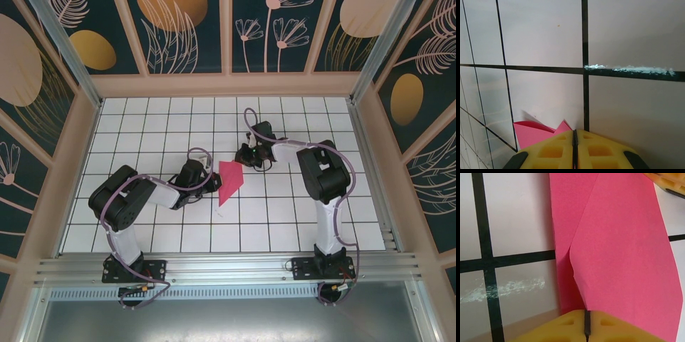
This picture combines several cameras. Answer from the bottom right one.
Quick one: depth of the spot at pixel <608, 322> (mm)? 82 mm.
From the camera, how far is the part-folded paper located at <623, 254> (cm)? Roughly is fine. Roughly 12 cm.
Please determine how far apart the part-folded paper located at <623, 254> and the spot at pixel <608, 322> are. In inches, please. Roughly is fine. roughly 2 in
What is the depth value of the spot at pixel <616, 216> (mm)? Looks like 124 mm.
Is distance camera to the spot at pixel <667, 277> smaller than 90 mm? no
